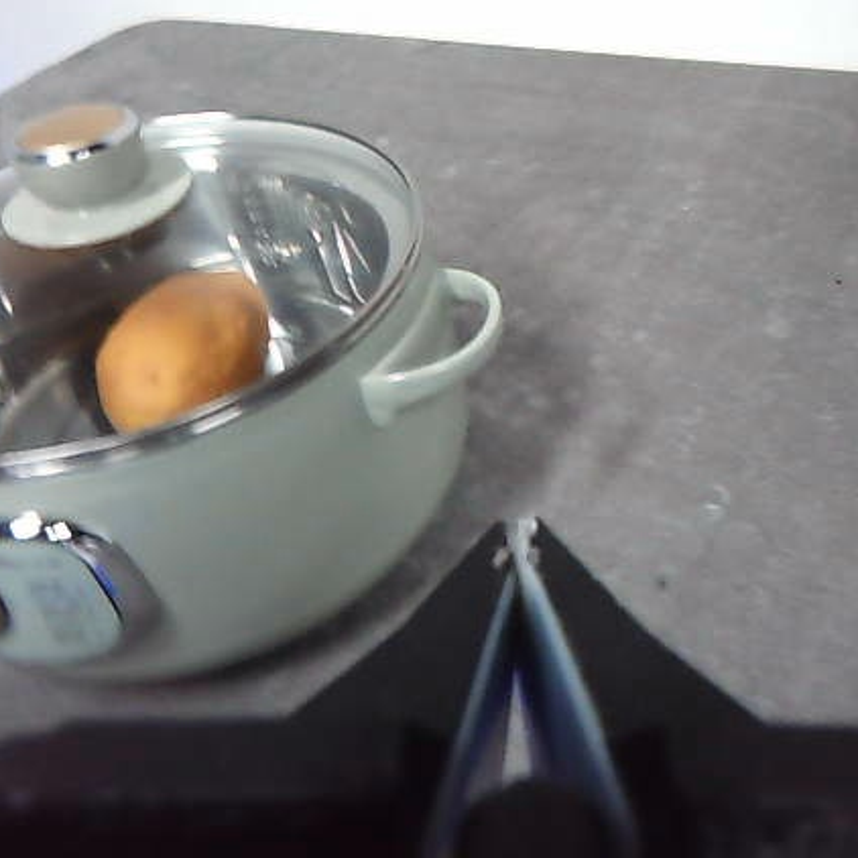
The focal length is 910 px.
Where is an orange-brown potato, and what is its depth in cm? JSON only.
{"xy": [188, 344], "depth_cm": 38.2}
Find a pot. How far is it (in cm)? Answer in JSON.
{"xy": [43, 537], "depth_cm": 29.1}
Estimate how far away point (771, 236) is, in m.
0.571
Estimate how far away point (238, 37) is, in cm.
94.0
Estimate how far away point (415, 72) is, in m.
0.827
